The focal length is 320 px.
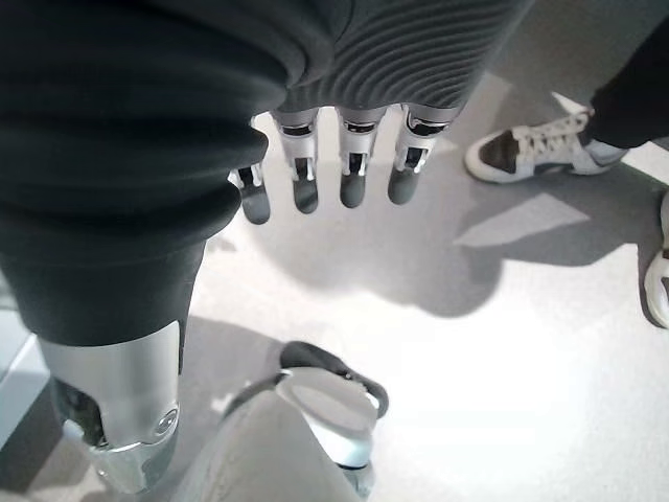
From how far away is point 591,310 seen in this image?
1.679ft

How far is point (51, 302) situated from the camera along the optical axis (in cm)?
4.7

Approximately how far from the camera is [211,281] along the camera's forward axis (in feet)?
1.891

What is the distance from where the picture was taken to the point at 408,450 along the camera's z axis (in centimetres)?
50.8

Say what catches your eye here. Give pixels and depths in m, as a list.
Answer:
- grey floor (502,345): 0.516 m

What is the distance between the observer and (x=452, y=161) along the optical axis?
1.893 feet

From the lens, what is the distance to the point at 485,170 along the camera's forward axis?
55.5cm

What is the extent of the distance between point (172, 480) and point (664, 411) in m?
0.775

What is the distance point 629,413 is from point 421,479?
33.0 centimetres

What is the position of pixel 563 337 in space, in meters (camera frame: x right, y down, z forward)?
(0.369, 0.130, 0.509)

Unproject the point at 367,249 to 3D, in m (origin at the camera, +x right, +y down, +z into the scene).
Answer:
(0.065, -0.009, 0.564)

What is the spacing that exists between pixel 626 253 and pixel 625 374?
191 millimetres

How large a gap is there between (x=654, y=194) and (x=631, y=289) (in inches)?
6.77

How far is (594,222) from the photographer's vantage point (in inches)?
21.07

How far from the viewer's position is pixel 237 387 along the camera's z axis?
1.786 feet
